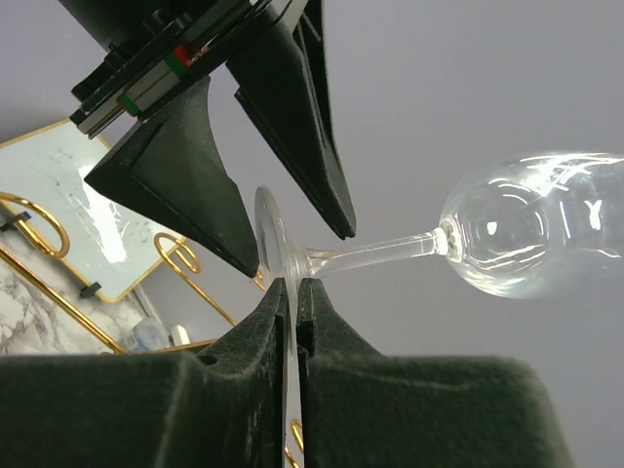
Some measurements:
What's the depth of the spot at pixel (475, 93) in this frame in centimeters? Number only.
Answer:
65.1
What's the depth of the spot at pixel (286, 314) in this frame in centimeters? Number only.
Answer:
10.5
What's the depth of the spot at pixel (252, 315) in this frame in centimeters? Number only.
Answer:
10.3
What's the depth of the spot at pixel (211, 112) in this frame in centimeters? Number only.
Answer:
78.2
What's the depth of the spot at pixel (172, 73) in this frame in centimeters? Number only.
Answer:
11.6
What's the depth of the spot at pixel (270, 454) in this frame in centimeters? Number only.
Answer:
7.2
